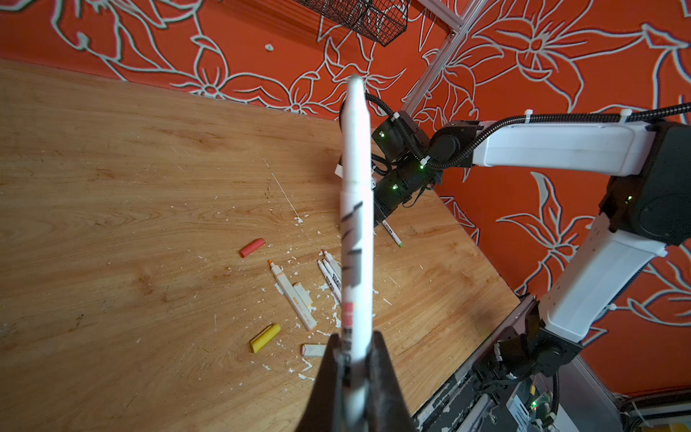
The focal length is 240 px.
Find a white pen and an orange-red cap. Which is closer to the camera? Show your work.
White pen: at (355, 224), depth ≈ 7.7 cm
Orange-red cap: at (252, 247), depth ≈ 38.7 cm
Depths: 7.7 < 38.7
Answer: white pen
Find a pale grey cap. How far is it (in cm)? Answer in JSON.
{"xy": [313, 350], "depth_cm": 33.6}
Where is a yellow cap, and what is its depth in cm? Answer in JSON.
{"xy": [265, 337], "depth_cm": 31.8}
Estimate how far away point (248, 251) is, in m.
0.381
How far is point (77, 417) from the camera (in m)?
0.218
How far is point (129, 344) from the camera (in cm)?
26.1
